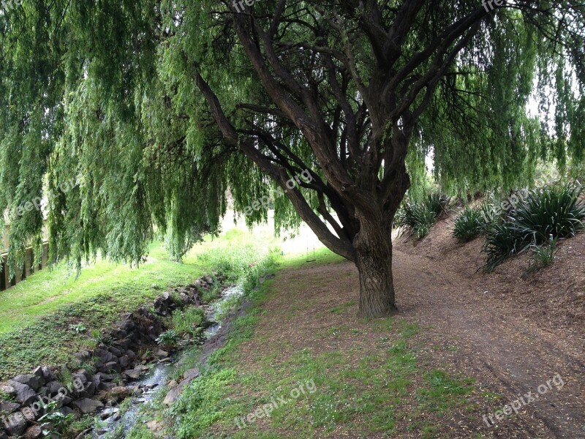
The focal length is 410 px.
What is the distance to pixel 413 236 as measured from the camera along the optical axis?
49.5ft

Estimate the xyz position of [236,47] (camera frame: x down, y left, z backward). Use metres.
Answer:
(-3.11, 1.02, -7.53)

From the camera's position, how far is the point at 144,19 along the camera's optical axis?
546 cm

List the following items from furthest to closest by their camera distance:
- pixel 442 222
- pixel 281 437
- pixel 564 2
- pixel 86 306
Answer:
pixel 442 222
pixel 86 306
pixel 564 2
pixel 281 437

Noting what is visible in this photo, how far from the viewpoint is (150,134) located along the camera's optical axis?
259 inches

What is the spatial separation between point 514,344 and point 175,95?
5627 millimetres

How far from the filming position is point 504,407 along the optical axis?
12.3ft

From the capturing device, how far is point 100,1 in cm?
471

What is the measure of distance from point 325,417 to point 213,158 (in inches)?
209

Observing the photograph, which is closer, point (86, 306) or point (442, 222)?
point (86, 306)

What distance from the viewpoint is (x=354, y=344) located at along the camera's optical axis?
5.79m

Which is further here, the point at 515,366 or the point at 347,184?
the point at 347,184

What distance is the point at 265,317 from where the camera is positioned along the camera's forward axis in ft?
27.2

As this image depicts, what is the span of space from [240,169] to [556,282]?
6203 mm

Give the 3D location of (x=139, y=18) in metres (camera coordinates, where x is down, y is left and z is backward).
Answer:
(-2.54, 1.94, -5.25)

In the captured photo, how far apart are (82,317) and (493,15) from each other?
9.88m

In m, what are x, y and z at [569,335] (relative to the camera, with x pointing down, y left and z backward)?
(1.52, -3.62, -5.42)

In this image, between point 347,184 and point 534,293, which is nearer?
point 347,184

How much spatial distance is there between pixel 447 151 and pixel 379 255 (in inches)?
115

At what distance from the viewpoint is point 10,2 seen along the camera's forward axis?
14.4ft

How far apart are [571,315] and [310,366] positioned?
3.77m

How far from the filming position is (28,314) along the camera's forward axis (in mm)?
8719

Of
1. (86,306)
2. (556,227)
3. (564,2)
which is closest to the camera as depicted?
(564,2)
